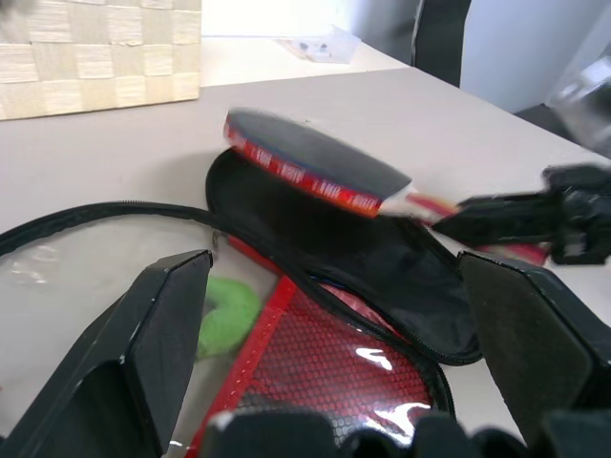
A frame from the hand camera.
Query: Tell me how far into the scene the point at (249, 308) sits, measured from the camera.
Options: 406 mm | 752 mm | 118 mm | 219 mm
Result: 219 mm
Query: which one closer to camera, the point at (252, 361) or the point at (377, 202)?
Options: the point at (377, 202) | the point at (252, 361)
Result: the point at (252, 361)
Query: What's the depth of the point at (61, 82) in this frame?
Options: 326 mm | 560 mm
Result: 326 mm
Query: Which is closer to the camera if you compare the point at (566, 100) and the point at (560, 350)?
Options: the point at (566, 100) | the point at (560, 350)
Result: the point at (560, 350)
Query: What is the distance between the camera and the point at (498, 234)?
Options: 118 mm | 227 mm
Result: 227 mm
